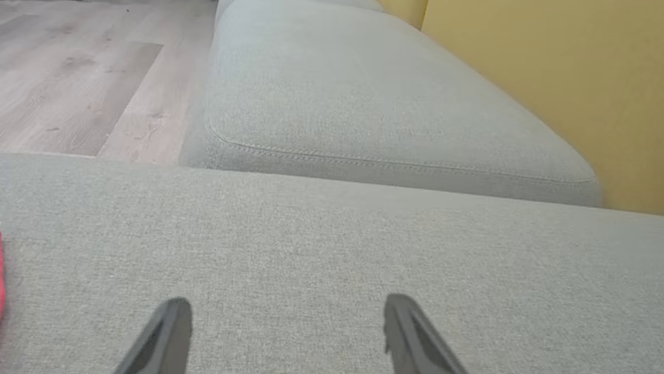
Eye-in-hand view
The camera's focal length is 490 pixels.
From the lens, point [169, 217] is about 33 centimeters away.
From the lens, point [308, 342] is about 24 centimeters away.
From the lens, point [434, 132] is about 66 centimeters away.
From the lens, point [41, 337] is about 21 centimeters away.
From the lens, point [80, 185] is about 36 centimeters away.
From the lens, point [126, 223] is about 32 centimeters away.
